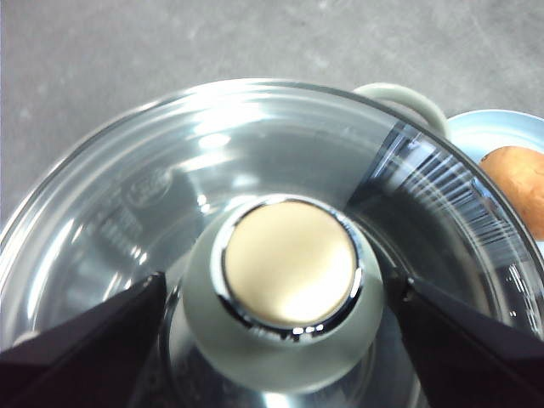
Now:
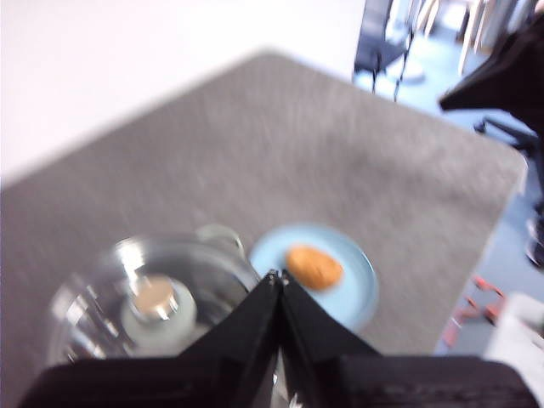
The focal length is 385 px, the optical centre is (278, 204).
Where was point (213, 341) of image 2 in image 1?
on the gripper
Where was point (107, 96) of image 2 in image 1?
out of view
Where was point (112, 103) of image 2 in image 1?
out of view
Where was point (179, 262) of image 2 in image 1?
[308, 148]
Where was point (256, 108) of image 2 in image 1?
out of view
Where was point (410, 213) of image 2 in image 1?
out of view
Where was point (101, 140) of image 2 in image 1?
out of view
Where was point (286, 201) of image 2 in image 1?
[470, 64]
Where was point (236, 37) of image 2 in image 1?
out of view
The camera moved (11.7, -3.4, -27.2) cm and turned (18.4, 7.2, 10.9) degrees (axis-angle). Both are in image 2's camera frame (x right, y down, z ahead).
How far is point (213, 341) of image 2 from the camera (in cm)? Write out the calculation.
In image 1: it moves with the camera, so can't triangulate
Depth by eye ≈ 8.4 cm
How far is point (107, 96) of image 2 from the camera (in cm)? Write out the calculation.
In image 1: out of view, so can't triangulate
Depth by eye ≈ 85.4 cm
